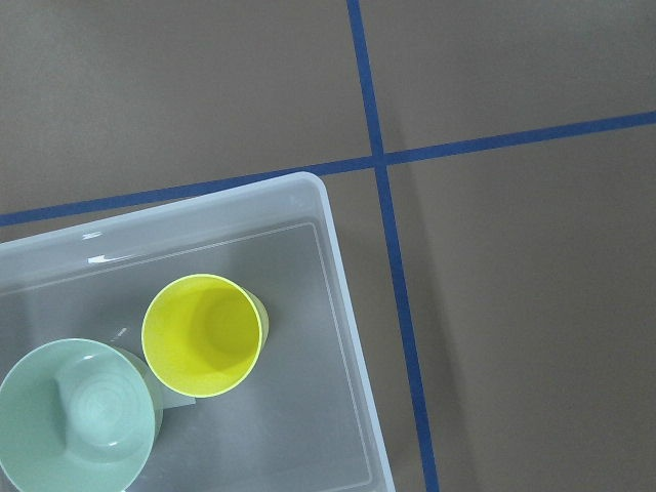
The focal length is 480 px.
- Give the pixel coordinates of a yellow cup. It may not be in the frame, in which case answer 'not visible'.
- [201, 333]
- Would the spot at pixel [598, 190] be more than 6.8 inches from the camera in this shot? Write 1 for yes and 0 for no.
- 1
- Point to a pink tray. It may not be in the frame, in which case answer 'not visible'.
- not visible
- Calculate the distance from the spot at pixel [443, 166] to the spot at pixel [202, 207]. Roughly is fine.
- ~8 inches
